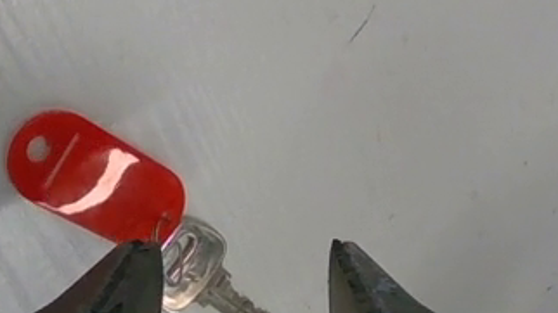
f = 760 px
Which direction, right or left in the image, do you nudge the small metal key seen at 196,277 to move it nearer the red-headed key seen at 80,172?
left

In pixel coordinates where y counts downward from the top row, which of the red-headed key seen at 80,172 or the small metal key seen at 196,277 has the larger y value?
the small metal key

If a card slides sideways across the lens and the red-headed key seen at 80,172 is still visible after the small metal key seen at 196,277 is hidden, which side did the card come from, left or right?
right

